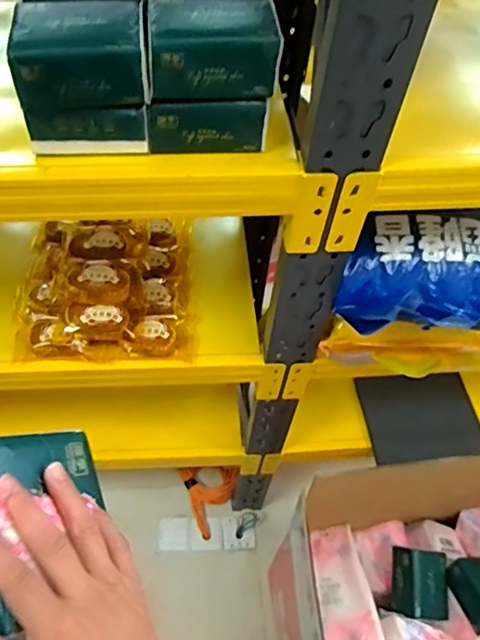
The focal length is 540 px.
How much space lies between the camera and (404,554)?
100.7cm

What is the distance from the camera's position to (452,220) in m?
0.745

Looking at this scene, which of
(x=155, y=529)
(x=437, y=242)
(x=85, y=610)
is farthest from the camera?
(x=155, y=529)

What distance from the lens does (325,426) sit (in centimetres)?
116.9

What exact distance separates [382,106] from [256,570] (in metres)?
1.318

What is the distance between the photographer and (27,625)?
28.9cm

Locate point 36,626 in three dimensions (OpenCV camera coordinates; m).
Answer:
(-0.112, 0.168, 0.289)

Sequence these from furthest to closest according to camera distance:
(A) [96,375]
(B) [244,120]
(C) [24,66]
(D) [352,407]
(D) [352,407], (A) [96,375], (B) [244,120], (C) [24,66]

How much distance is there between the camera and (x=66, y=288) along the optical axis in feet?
2.554

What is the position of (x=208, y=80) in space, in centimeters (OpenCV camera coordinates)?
(-3.0, -22.1, 49.6)

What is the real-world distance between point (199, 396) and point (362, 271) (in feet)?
1.944

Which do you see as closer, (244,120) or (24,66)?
(24,66)

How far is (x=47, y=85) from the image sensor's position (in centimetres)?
46.9

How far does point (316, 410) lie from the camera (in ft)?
3.802

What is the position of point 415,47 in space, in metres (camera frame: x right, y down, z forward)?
(0.144, -0.226, 0.459)

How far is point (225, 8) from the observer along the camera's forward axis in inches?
19.41

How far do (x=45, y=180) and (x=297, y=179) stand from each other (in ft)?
0.839

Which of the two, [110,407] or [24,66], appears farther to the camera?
[110,407]

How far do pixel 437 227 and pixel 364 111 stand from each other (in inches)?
11.08

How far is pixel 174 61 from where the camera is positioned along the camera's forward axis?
0.474m

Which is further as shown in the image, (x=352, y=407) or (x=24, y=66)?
(x=352, y=407)

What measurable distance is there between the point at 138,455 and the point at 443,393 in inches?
26.05

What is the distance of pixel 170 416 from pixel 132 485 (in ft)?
1.246
